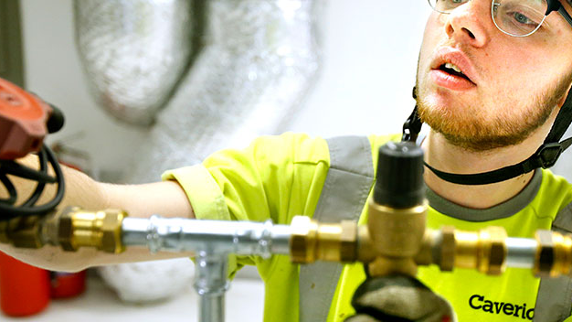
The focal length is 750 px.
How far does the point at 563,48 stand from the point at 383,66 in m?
1.45

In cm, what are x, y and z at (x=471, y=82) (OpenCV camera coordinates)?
(26, -11, 104)

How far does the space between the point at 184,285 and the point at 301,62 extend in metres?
0.87

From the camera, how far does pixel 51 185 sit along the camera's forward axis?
3.29 feet

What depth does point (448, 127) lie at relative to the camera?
1049mm

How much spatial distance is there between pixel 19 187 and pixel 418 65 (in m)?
0.59

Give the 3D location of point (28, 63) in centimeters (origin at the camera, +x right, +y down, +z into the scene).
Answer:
(-88, -33, 265)

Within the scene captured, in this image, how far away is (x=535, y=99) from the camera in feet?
3.51

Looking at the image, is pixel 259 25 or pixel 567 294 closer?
pixel 567 294

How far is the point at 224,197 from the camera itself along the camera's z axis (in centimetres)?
112

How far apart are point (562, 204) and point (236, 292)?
1672 millimetres

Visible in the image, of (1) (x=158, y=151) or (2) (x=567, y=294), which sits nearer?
(2) (x=567, y=294)

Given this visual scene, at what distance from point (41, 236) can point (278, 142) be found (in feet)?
1.61

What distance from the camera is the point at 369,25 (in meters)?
2.47

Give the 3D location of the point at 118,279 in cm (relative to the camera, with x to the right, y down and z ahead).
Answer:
(-54, 38, 246)

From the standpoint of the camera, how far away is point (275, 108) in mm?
2245

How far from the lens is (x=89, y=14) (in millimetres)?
2244

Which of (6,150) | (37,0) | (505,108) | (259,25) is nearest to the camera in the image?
(6,150)

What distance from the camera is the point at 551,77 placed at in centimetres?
107

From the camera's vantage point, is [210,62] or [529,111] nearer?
[529,111]

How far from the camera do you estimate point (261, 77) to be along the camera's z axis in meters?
2.21

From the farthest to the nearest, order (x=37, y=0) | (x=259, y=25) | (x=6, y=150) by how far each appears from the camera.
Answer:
(x=37, y=0), (x=259, y=25), (x=6, y=150)

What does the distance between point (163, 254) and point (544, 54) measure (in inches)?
24.5
